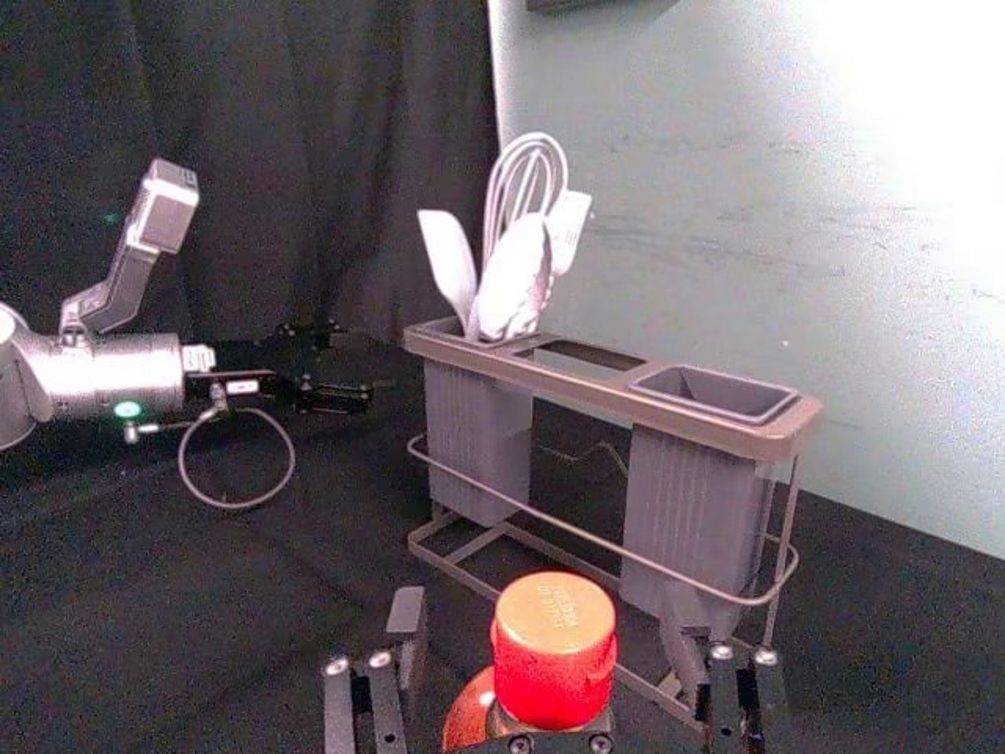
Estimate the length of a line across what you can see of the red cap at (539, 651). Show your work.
Actual span: about 2.9 cm
Edge pixels: (495, 651), (616, 651)
Span in pixels = 616 - 495 = 121 px
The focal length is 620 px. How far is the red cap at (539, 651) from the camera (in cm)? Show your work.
Distance from the camera = focal length * actual span / span in pixels = 620 * 2.9 / 121 = 14.9 cm
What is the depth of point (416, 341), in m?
0.374
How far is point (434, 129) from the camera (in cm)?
96.7
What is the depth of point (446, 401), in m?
0.386
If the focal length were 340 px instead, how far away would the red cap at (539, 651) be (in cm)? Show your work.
Distance from the camera = focal length * actual span / span in pixels = 340 * 2.9 / 121 = 8.1 cm
